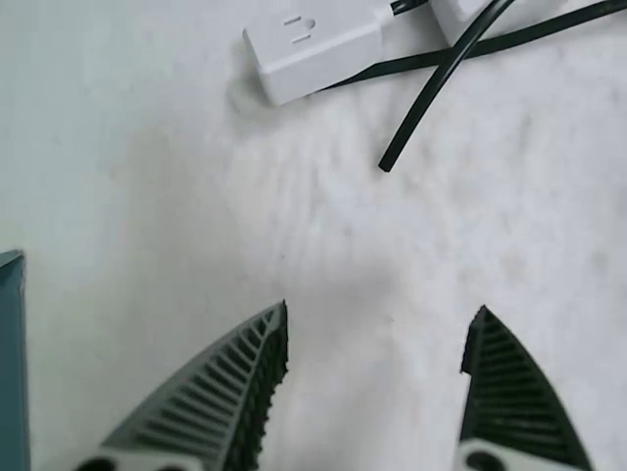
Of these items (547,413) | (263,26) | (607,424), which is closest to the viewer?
(547,413)

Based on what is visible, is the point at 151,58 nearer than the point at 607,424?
No

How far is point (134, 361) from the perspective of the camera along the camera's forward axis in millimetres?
167

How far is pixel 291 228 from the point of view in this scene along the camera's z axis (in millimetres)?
159

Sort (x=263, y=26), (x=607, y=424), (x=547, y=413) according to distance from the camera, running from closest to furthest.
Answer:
(x=547, y=413) < (x=607, y=424) < (x=263, y=26)

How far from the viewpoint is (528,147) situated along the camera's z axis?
144mm

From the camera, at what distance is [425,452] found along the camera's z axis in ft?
0.473

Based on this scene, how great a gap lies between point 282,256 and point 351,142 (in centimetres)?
4.7

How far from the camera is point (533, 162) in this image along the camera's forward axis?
0.144m

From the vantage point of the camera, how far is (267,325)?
115 mm

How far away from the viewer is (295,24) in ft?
0.517

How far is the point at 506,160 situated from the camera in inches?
5.73

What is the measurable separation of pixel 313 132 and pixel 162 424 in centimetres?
10.7

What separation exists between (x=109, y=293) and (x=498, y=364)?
0.138 m

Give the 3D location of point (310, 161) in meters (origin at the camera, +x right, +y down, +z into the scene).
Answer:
(0.002, -0.025, 0.159)

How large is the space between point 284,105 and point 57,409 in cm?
14.5

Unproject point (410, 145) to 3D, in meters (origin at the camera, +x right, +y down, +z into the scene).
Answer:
(0.037, -0.029, 0.152)

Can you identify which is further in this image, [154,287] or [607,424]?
[154,287]

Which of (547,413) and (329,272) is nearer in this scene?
(547,413)

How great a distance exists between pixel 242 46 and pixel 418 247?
0.098 meters

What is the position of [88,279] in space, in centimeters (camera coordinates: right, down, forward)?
(-8.4, 1.9, 17.4)

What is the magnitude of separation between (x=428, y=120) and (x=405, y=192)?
26mm

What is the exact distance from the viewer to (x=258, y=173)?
0.534 feet
